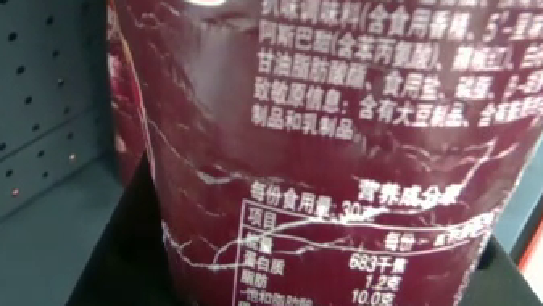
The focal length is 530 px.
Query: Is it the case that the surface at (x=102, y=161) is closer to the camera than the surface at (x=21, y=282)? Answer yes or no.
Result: no
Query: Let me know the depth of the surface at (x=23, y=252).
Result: 13 inches
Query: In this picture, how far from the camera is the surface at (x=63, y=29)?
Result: 12 inches
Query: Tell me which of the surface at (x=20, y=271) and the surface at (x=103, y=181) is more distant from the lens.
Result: the surface at (x=103, y=181)
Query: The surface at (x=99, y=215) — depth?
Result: 15 inches
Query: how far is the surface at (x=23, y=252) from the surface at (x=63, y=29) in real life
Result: 6 inches
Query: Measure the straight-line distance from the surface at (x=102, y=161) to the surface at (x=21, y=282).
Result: 4 inches
